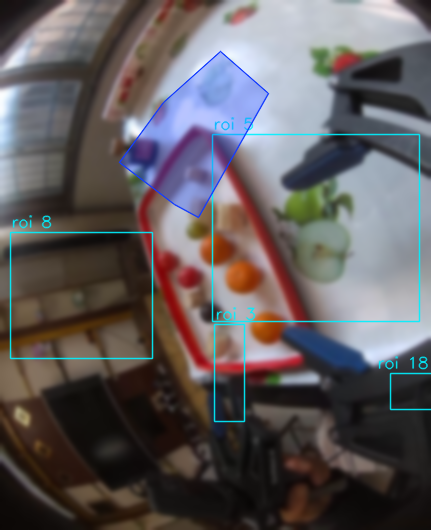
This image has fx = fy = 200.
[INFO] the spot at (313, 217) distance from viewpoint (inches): 6.7
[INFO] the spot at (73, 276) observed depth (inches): 61.4
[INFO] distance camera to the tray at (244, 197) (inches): 7.7
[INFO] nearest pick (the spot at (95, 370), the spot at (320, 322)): spot at (320, 322)
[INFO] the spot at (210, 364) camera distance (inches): 11.4
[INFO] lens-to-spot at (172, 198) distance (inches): 12.3
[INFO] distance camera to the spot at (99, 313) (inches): 64.3
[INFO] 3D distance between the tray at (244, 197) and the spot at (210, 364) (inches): 9.8
